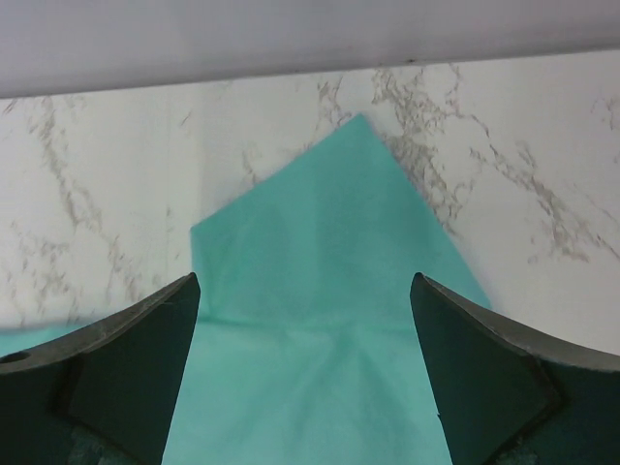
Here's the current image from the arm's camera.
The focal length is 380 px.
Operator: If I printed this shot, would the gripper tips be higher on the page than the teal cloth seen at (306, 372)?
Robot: Yes
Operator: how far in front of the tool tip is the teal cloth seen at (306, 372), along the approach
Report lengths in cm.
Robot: Approx. 1.0 centimeters
